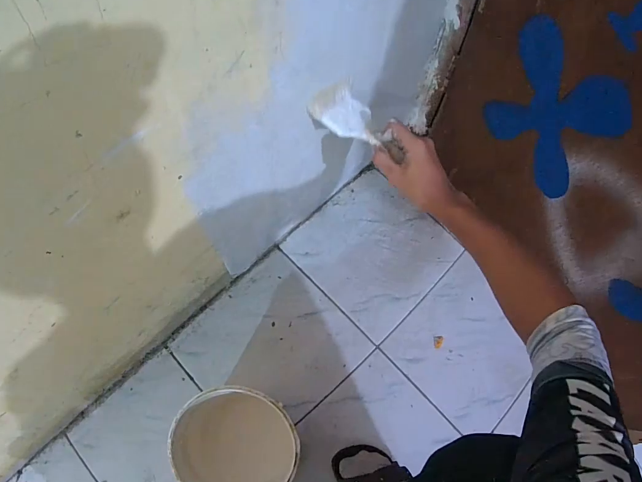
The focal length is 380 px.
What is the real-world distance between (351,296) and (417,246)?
185 mm

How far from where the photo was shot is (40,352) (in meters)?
0.38

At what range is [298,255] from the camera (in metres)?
0.77

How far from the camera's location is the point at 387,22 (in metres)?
0.49

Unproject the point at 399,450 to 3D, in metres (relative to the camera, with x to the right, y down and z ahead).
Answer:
(0.155, 0.375, 0.605)

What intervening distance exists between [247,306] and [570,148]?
660 millimetres

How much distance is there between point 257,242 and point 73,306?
37.9cm

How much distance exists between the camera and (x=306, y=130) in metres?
0.55

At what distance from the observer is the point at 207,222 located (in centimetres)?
51.1

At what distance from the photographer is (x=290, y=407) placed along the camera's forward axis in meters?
0.65

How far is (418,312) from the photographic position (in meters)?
0.73

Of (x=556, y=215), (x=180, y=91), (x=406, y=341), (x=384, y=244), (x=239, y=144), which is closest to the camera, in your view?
(x=180, y=91)

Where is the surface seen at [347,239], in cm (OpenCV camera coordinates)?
(5.4, -0.3, 78.7)

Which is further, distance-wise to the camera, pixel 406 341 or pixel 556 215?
pixel 406 341

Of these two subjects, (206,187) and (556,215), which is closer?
(206,187)

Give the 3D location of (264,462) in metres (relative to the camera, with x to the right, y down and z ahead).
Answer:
(-0.089, 0.382, 0.571)

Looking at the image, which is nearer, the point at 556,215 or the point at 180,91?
the point at 180,91

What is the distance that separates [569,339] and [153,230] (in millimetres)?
462

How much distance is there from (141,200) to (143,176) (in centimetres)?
3.2

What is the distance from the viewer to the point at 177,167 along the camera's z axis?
0.38 metres

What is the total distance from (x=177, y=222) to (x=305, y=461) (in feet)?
1.60

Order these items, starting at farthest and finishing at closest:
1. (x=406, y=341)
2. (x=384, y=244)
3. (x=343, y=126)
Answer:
(x=384, y=244), (x=406, y=341), (x=343, y=126)

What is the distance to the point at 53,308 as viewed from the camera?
355 millimetres
